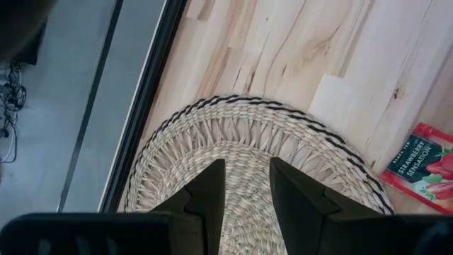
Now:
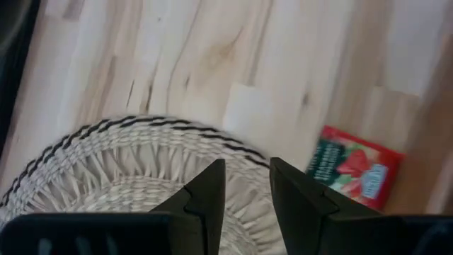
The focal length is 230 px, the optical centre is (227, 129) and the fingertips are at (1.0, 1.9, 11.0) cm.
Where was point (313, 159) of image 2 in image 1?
[399, 153]
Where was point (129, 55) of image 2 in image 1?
[240, 47]
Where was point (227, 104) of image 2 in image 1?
[316, 91]
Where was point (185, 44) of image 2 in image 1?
[286, 38]
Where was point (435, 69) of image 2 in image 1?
out of view
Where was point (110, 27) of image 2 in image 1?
[228, 25]
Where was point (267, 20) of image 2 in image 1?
[365, 18]
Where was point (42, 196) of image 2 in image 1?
[169, 145]
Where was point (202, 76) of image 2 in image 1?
[297, 66]
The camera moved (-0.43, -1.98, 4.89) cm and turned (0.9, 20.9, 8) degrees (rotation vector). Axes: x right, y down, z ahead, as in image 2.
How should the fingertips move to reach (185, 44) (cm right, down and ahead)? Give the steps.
Match in image 1: (286, 38)
Lens distortion: small
With the camera's turn undone = (286, 38) rotated by (-0.9, -20.9, -8) degrees = (188, 42)
Disparity in x = 188 - 185 = 3 px, too small to triangulate
Depth by eye: about 22.8 cm
Right of the camera = (x - centre x) * depth / focal length = (185 - 227) * 22.8 / 230 = -4.2 cm
Down from the camera = (y - centre y) * depth / focal length = (44 - 129) * 22.8 / 230 = -8.4 cm
From the fingertips = (right, down, depth) - fingertips = (-4.2, -8.4, 22.8) - (1.0, 1.9, 11.0) = (-5.2, -10.3, 11.8) cm
Between the fingers? no
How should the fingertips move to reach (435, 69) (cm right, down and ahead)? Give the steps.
Match in image 1: out of view, so can't triangulate
Depth by eye: about 20.7 cm
Right of the camera: about 19.0 cm
Down from the camera: about -5.4 cm
From the fingertips = (right, down, depth) - fingertips = (19.0, -5.4, 20.7) - (1.0, 1.9, 11.0) = (18.0, -7.3, 9.7) cm
Between the fingers? no
